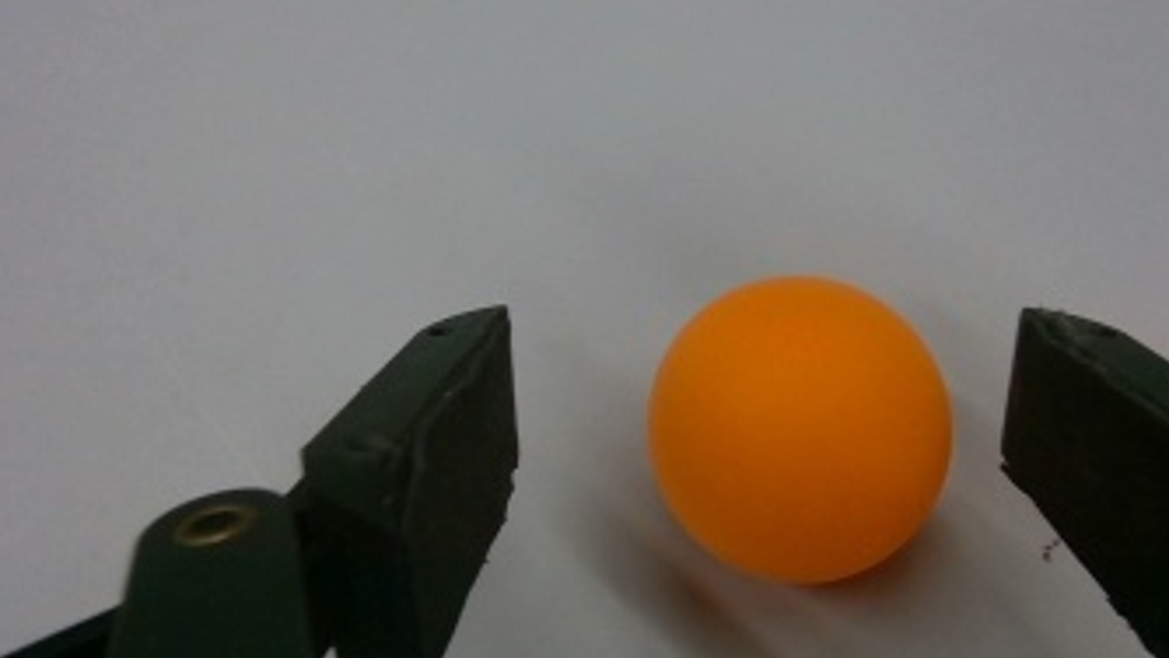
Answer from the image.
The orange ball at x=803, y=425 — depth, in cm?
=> 8.6 centimetres
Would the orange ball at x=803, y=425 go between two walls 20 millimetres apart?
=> no
